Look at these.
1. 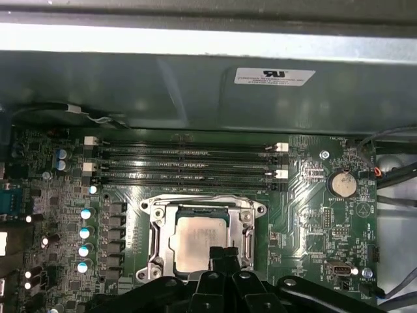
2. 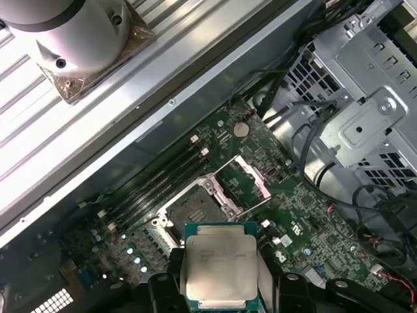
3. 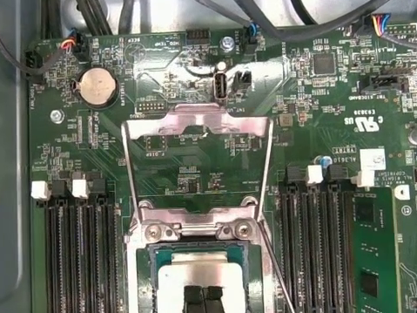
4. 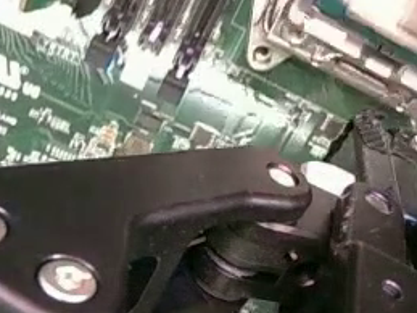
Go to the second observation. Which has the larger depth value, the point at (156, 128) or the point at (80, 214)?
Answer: the point at (80, 214)
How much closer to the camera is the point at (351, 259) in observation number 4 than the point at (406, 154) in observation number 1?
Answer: 5.3 inches
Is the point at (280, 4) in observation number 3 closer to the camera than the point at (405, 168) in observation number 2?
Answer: yes
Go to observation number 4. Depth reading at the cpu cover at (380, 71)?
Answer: 7.1 inches
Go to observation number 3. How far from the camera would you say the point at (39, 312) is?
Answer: 6.8 inches
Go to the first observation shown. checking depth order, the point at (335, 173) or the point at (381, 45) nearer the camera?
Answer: the point at (381, 45)
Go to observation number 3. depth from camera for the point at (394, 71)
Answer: 7.6 inches
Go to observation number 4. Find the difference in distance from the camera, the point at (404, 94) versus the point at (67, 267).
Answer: 4.3 inches
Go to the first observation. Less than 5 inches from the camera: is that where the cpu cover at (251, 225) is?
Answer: no
